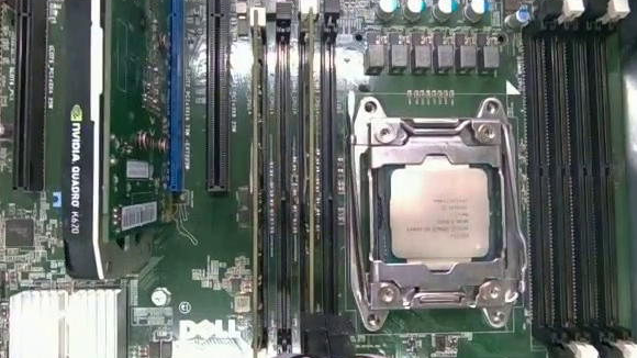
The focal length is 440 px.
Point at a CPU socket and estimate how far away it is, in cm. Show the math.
Position in the image: (436, 242)
Opposite edges: (433, 119), (438, 308)
Span in the image = sqrt((438 - 433)^2 + (308 - 119)^2) = 189 px
Actual span ≈ 8.3 cm
Depth = focal length * actual span / span in the image = 440 * 8.3 / 189 = 19.3 cm
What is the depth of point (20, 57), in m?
0.184
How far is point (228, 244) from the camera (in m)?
0.191
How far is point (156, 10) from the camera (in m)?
0.164
